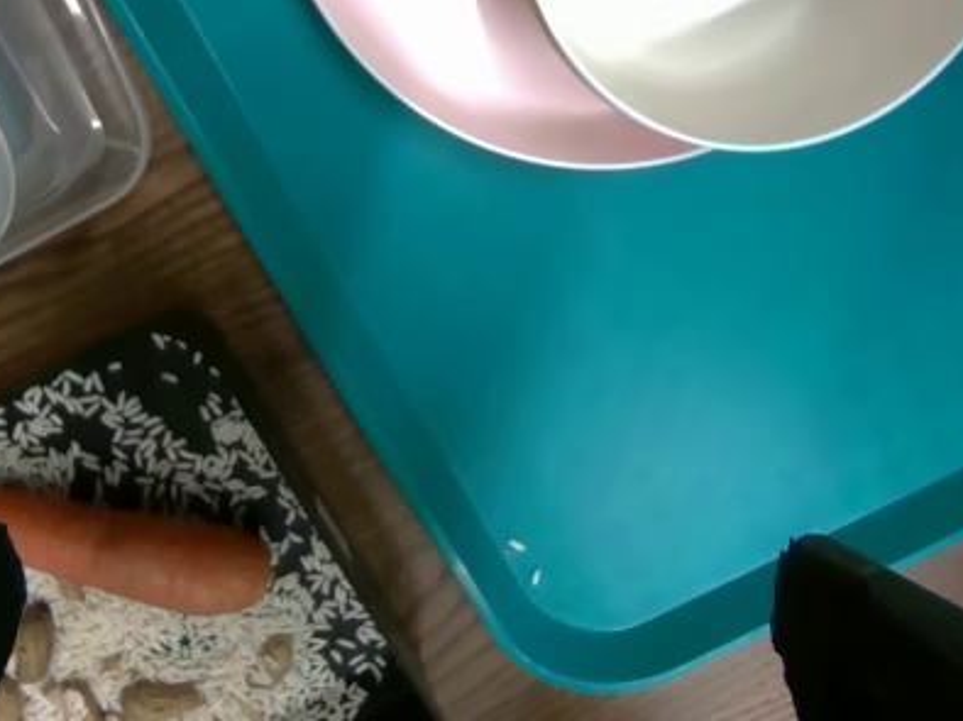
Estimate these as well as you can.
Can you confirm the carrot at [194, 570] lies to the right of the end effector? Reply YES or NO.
NO.
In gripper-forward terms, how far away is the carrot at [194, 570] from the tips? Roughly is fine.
11 cm forward.
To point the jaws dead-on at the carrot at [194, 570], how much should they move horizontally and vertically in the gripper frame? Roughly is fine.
6 cm left, then 12 cm down.
